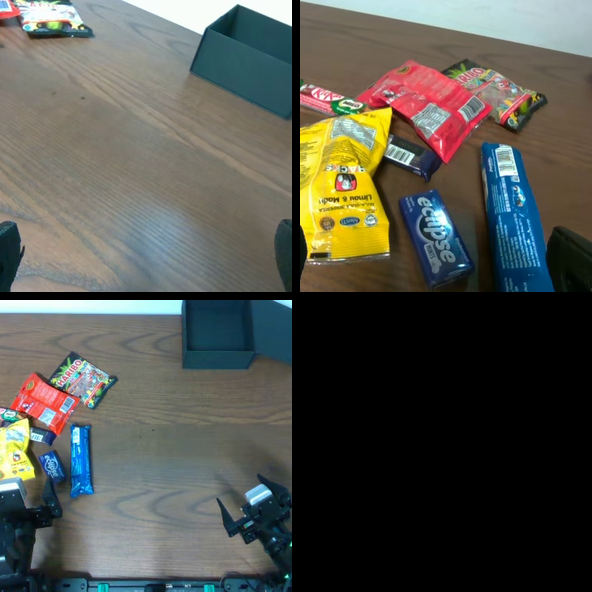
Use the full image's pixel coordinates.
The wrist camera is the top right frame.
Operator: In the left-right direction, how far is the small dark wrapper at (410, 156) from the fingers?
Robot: 1.4 cm to the left
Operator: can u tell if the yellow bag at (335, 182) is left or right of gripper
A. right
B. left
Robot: B
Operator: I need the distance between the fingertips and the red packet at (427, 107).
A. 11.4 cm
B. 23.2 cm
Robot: B
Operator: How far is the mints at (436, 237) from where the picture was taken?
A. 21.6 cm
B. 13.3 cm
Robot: A
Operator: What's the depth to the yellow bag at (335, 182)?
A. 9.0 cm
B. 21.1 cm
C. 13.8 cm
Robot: B
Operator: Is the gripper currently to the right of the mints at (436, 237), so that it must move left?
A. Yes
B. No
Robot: B
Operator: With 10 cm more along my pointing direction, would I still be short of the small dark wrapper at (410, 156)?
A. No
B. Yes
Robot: B
